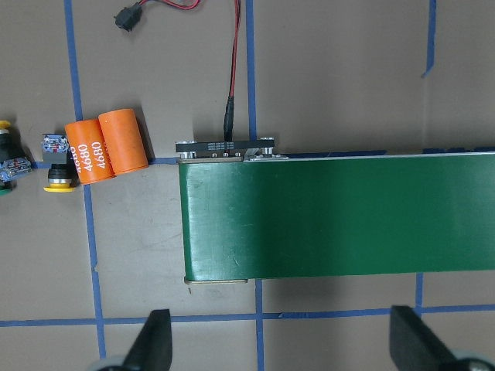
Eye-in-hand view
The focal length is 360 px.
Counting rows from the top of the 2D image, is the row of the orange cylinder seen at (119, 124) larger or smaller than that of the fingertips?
Smaller
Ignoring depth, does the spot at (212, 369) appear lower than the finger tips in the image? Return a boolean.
True
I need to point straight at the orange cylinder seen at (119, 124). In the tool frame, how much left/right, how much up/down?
18.1 cm left and 10.3 cm up
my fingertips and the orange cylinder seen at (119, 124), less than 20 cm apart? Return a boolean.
False
